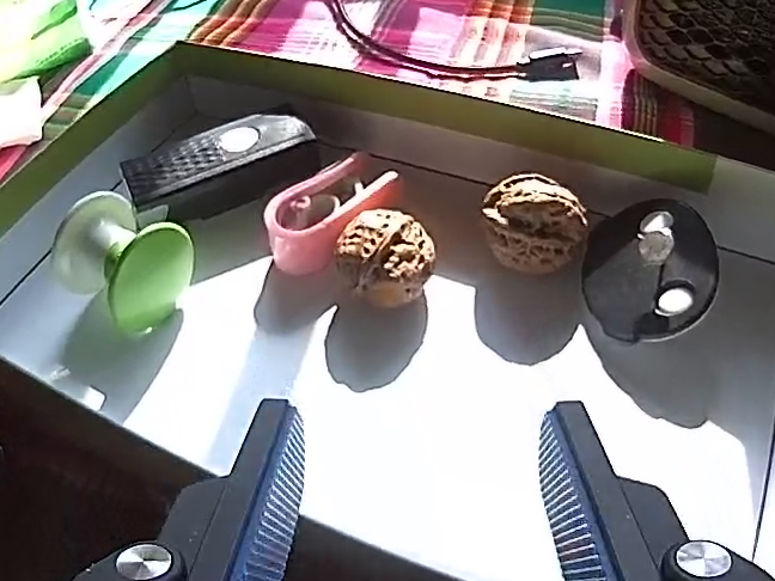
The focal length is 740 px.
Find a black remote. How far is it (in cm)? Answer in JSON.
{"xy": [217, 170], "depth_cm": 23.1}
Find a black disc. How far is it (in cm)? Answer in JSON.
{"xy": [648, 277], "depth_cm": 19.9}
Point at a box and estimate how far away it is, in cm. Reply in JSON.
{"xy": [422, 402], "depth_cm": 19.1}
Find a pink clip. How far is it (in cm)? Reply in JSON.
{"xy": [310, 218], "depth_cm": 22.8}
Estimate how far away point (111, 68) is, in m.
0.32
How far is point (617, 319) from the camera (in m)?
0.20
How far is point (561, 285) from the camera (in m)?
0.22
